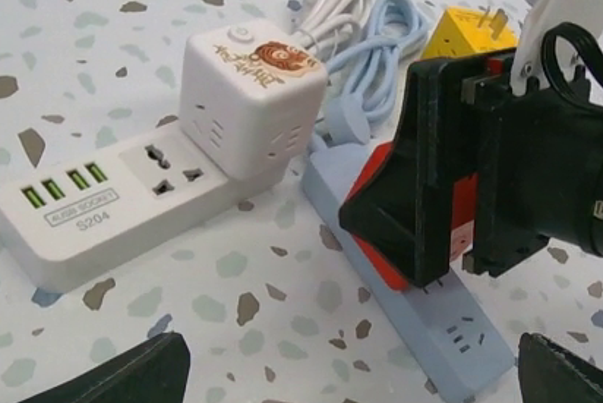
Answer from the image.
Q: When handing tools across in bottom-to-top image order, which of the light blue power strip or the yellow plug cube at <466, 32> passes over last?
A: the yellow plug cube
Q: If depth is the z coordinate along the optical axis, pointing away from the lens, is the depth of the yellow plug cube at <466, 32> lower than that of the adapter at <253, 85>?
A: no
Q: In a horizontally flipped copy of this photo, which side of the adapter would the yellow plug cube at <466, 32> be on: left or right?
A: left
Q: Moving a pointer leftward across the image, is the light blue power strip reached after the adapter?
A: no
Q: Does the adapter fail to be farther from the camera than the yellow plug cube at <466, 32>?
A: yes
Q: If the light blue power strip were moved across to the opposite side of the gripper, which way would it go in the image, right or left?
A: left
